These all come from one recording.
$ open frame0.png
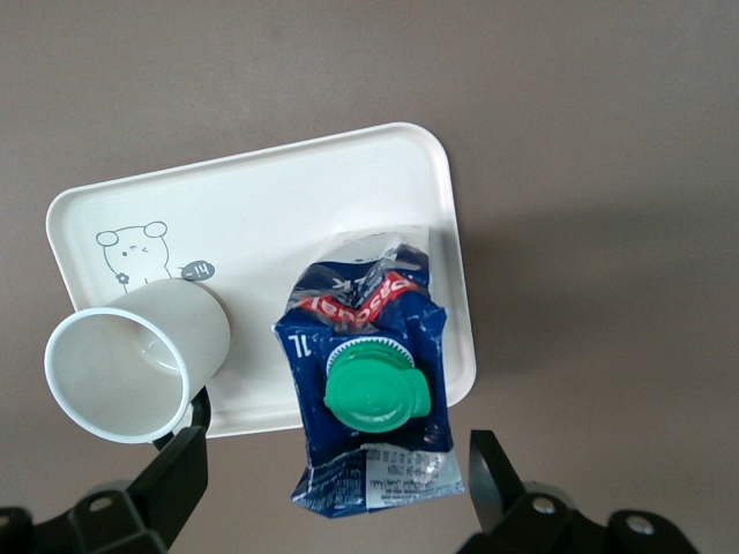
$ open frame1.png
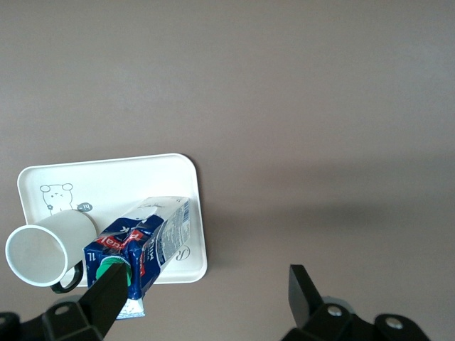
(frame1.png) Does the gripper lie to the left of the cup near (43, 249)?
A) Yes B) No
B)
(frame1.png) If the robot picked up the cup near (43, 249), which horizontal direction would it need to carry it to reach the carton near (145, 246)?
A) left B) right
B)
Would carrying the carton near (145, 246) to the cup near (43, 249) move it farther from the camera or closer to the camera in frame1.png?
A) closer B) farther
B)
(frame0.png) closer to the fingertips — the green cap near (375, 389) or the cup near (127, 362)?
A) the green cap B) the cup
A)
